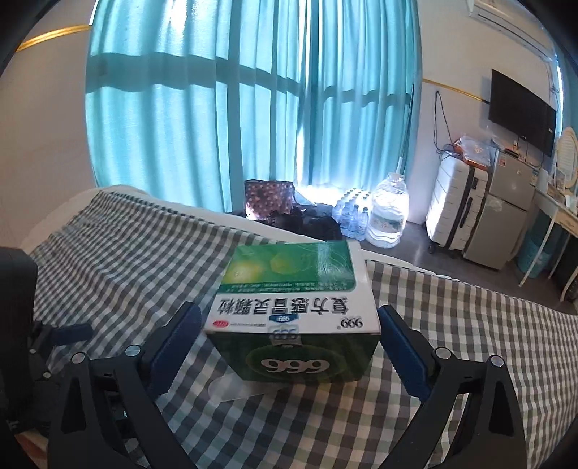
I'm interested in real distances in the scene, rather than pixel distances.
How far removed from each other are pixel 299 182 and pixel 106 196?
65.72 inches

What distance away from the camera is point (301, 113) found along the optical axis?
155.9cm

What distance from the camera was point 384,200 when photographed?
116.9 centimetres

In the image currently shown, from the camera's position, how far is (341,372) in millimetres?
116

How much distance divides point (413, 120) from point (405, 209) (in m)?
0.711

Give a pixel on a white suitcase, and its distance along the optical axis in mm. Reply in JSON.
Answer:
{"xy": [455, 206], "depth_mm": 1052}

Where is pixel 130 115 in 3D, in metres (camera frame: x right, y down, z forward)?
(-0.542, -0.438, 0.530)

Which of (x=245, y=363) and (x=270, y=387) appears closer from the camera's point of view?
(x=245, y=363)

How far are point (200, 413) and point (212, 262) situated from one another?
162mm

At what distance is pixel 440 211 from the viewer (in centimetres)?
114.1

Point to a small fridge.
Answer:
[506,209]

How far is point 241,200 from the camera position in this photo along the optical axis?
1310mm

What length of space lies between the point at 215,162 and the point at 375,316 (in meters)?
1.040

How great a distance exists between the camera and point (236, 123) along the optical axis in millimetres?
1032

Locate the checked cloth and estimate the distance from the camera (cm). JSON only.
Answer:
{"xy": [452, 325], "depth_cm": 16.0}

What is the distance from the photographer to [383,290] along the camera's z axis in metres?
0.199

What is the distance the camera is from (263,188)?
1.441 meters

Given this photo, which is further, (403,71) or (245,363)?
(403,71)

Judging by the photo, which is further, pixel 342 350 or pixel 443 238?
pixel 443 238

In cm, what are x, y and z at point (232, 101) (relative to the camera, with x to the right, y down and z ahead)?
(-28.2, -71.7, 94.8)
